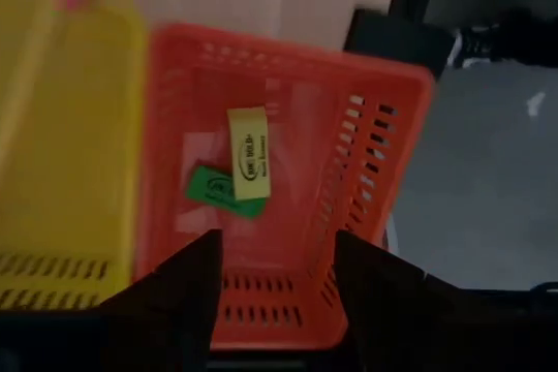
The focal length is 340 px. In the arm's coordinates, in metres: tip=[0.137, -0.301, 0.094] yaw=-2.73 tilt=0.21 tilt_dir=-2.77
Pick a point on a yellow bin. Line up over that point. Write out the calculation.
Yellow bin: pixel (32, 63)
Going straight down, the gripper lands at: (239, 172)
Gap right in the image ~ -0.099 m
Gap up in the image ~ 0.058 m
Image right, in the arm's axes = (cos(yaw), sin(yaw)) = (cos(-2.73), sin(-2.73)) = (-0.916, -0.400)
Image up, in the arm's axes = (-sin(yaw), cos(yaw)) = (0.400, -0.916)
Move = gap right * image right + gap up * image up = -0.099 * (-0.916, -0.400) + 0.058 * (0.400, -0.916) = (0.114, -0.014) m
New position = tip + move = (0.137, -0.301) + (0.114, -0.014) = (0.251, -0.315) m
Distance to move = sqrt(0.114**2 + (-0.014)**2) = 0.115 m
Lined up to begin with (within 0.02 m)? 0.115 >= 0.02, so no
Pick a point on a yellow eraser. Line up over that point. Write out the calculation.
Yellow eraser: pixel (247, 119)
Going straight down, the gripper lands at: (239, 172)
Gap right in the image ~ 0.003 m
Gap up in the image ~ 0.030 m
Image right, in the arm's axes = (cos(yaw), sin(yaw)) = (cos(-2.73), sin(-2.73)) = (-0.916, -0.400)
Image up, in the arm's axes = (-sin(yaw), cos(yaw)) = (0.400, -0.916)
Move = gap right * image right + gap up * image up = 0.003 * (-0.916, -0.400) + 0.030 * (0.400, -0.916) = (0.009, -0.029) m
New position = tip + move = (0.137, -0.301) + (0.009, -0.029) = (0.146, -0.330) m
Distance to move = sqrt(0.009**2 + (-0.029)**2) = 0.030 m
Lined up to begin with (within 0.02 m)? 0.030 >= 0.02, so no
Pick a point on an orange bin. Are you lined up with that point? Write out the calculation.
Orange bin: pixel (346, 101)
Going straight down, the gripper lands at: (239, 172)
Gap right in the image ~ 0.062 m
Gap up in the image ~ 0.036 m
Image right, in the arm's axes = (cos(yaw), sin(yaw)) = (cos(-2.73), sin(-2.73)) = (-0.916, -0.400)
Image up, in the arm's axes = (-sin(yaw), cos(yaw)) = (0.400, -0.916)
Move = gap right * image right + gap up * image up = 0.062 * (-0.916, -0.400) + 0.036 * (0.400, -0.916) = (-0.042, -0.058) m
New position = tip + move = (0.137, -0.301) + (-0.042, -0.058) = (0.095, -0.359) m
Distance to move = sqrt((-0.042)**2 + (-0.058)**2) = 0.072 m
Lined up (within 0.02 m)? 0.072 >= 0.02, so no
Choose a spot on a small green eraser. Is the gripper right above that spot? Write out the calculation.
Small green eraser: pixel (211, 190)
Going straight down, the gripper lands at: (239, 172)
Gap right in the image ~ -0.015 m
Gap up in the image ~ -0.013 m
Image right, in the arm's axes = (cos(yaw), sin(yaw)) = (cos(-2.73), sin(-2.73)) = (-0.916, -0.400)
Image up, in the arm's axes = (-sin(yaw), cos(yaw)) = (0.400, -0.916)
Move = gap right * image right + gap up * image up = -0.015 * (-0.916, -0.400) + (-0.013) * (0.400, -0.916) = (0.009, 0.018) m
New position = tip + move = (0.137, -0.301) + (0.009, 0.018) = (0.146, -0.283) m
Distance to move = sqrt(0.009**2 + 0.018**2) = 0.02012 m
Lined up (within 0.02 m)? 0.02012 >= 0.02, so no
